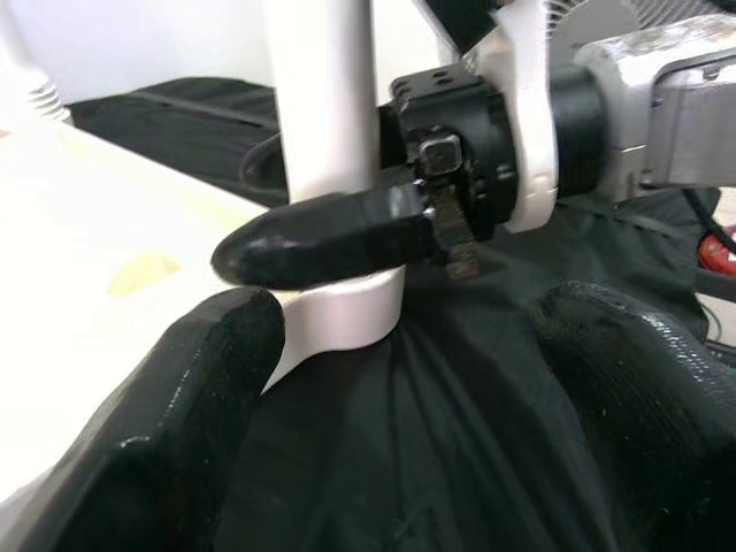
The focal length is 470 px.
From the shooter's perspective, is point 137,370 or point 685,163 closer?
point 137,370

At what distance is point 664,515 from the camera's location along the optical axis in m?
0.063

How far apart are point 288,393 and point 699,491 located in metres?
0.164

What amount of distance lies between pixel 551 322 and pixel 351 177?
0.090 meters

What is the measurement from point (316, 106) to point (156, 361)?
0.106 metres

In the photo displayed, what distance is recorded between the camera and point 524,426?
184 millimetres

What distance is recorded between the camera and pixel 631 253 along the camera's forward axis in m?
0.277

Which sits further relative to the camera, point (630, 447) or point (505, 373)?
point (505, 373)

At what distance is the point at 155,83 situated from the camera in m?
0.529

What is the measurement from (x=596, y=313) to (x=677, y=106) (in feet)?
0.327

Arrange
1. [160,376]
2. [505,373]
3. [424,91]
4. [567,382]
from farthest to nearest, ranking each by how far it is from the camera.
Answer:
[505,373], [424,91], [567,382], [160,376]

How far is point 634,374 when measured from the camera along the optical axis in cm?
6.8

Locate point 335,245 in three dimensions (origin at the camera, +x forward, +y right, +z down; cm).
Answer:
(13.8, -1.0, -0.9)

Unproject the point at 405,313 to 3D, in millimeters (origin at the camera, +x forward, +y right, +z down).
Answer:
(235, 17, 19)

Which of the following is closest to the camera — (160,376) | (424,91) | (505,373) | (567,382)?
(160,376)

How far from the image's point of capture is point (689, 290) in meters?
0.247

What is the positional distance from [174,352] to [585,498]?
15.4 cm

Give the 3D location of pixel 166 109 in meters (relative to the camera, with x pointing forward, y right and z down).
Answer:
(0.472, -0.205, -0.167)

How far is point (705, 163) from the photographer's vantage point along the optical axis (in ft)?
0.475

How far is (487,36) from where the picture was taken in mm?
134

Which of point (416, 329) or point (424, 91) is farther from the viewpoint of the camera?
point (416, 329)

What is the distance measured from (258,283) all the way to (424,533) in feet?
0.321

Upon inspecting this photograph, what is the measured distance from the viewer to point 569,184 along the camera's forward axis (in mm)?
152
